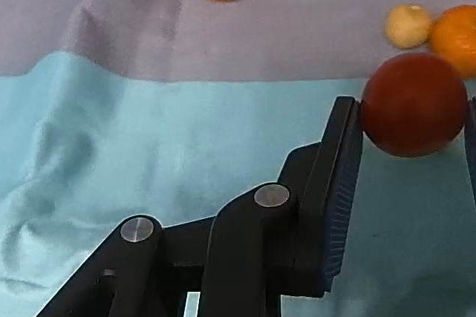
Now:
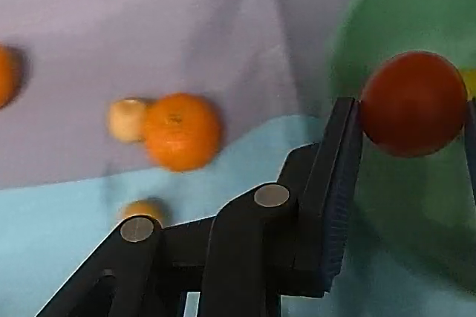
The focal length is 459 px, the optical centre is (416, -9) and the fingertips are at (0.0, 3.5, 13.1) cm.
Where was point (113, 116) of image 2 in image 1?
[396, 18]
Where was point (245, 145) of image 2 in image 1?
out of view
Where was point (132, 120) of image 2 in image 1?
[418, 25]
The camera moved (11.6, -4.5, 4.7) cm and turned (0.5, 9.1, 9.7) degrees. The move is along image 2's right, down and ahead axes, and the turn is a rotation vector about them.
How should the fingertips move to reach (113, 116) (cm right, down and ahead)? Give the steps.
In image 1: (396, 18)
Lens distortion: too large to triangulate
Depth by eye ≈ 20.2 cm
Right of the camera ≈ -16.4 cm
Down from the camera ≈ 6.7 cm
Offset = (right, down, depth) - fingertips = (-16.4, 6.7, 20.2) - (0.0, 3.5, 13.1) = (-16.4, 3.2, 7.1) cm
Between the fingers? no
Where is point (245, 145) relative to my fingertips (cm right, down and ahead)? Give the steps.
In image 1: out of view, so can't triangulate
Depth by eye ≈ 21.4 cm
Right of the camera ≈ -8.8 cm
Down from the camera ≈ 7.8 cm
Offset = (right, down, depth) - fingertips = (-8.8, 7.8, 21.4) - (0.0, 3.5, 13.1) = (-8.8, 4.3, 8.3) cm
Between the fingers? no
